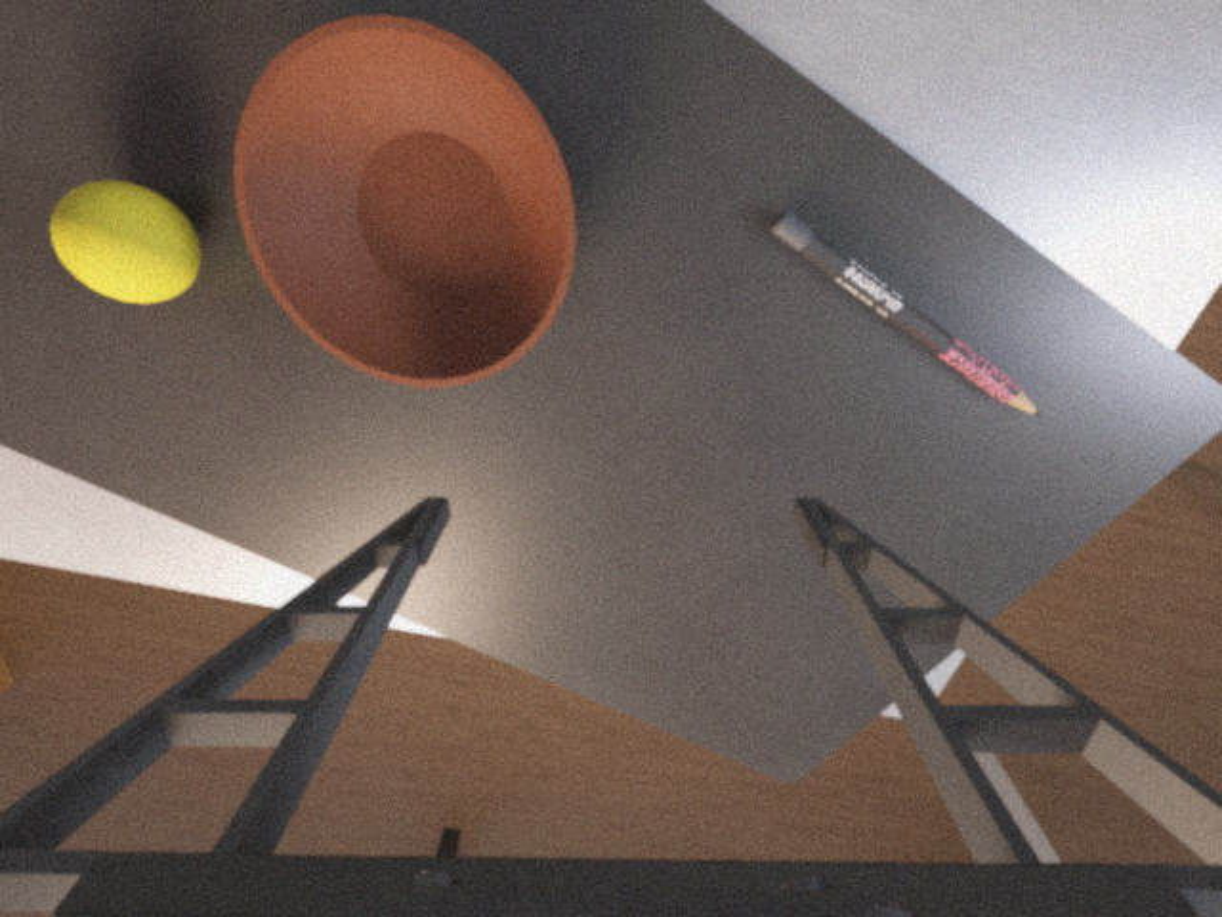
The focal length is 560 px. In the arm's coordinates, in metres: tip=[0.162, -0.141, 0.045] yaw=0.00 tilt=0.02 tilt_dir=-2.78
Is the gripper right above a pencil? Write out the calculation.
Pencil: at (898, 310)
Going straight down, the gripper lands at: (626, 371)
Gap right in the image ≈ 0.102 m
Gap up in the image ≈ 0.026 m
Image right, in the arm's axes = (cos(yaw), sin(yaw)) = (cos(0.00), sin(0.00)) = (1.000, 0.000)
Image up, in the arm's axes = (-sin(yaw), cos(yaw)) = (0.000, 1.000)
Move = gap right × image right + gap up × image up = 0.102 × (1.000, 0.000) + 0.026 × (0.000, 1.000) = (0.102, 0.026) m
Target = tip + move = (0.162, -0.141) + (0.102, 0.026) = (0.264, -0.115) m
Distance to move = √(0.102² + 0.026²) = 0.105 m
Lined up (within 0.02 m)? 0.105 ≥ 0.02, so no
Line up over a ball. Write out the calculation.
Ball: at (125, 241)
Going straight down, the gripper lands at: (626, 371)
Gap right in the image ≈ -0.163 m
Gap up in the image ≈ 0.055 m
Image right, in the arm's axes = (cos(yaw), sin(yaw)) = (cos(0.00), sin(0.00)) = (1.000, 0.000)
Image up, in the arm's axes = (-sin(yaw), cos(yaw)) = (0.000, 1.000)
Move = gap right × image right + gap up × image up = -0.163 × (1.000, 0.000) + 0.055 × (0.000, 1.000) = (-0.163, 0.055) m
Target = tip + move = (0.162, -0.141) + (-0.163, 0.055) = (-0.001, -0.086) m
Distance to move = √((-0.163)² + 0.055²) = 0.172 m
Lined up before the move (within 0.02 m)? 0.172 ≥ 0.02, so no
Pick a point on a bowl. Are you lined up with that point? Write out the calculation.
Bowl: at (403, 201)
Going straight down, the gripper lands at: (626, 371)
Gap right in the image ≈ -0.081 m
Gap up in the image ≈ 0.065 m
Image right, in the arm's axes = (cos(yaw), sin(yaw)) = (cos(0.00), sin(0.00)) = (1.000, 0.000)
Image up, in the arm's axes = (-sin(yaw), cos(yaw)) = (0.000, 1.000)
Move = gap right × image right + gap up × image up = -0.081 × (1.000, 0.000) + 0.065 × (0.000, 1.000) = (-0.081, 0.065) m
Target = tip + move = (0.162, -0.141) + (-0.081, 0.065) = (0.081, -0.076) m
Distance to move = √((-0.081)² + 0.065²) = 0.104 m
Lined up (within 0.02 m)? 0.104 ≥ 0.02, so no
